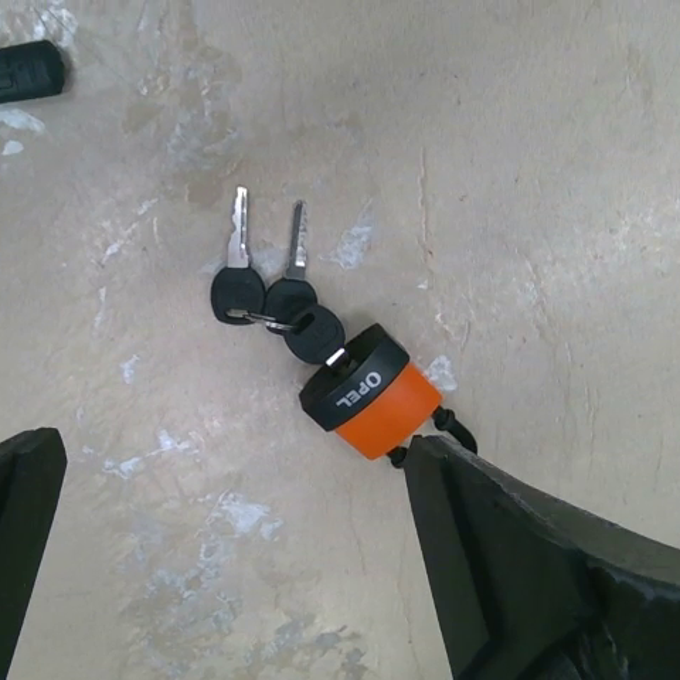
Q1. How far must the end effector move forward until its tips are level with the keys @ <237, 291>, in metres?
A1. 0.10

